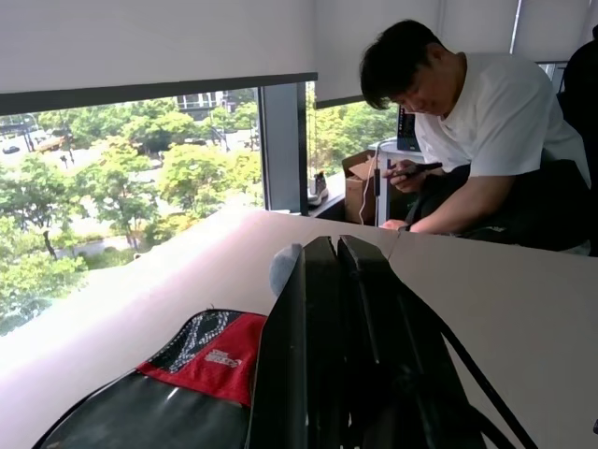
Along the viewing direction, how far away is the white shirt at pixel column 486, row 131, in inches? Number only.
32.5
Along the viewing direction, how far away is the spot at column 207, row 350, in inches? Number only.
14.5
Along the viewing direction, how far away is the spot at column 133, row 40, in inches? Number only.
21.1
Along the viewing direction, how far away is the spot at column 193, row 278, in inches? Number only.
20.7
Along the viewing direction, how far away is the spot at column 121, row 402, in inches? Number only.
12.6
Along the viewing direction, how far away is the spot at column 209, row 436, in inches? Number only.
11.6
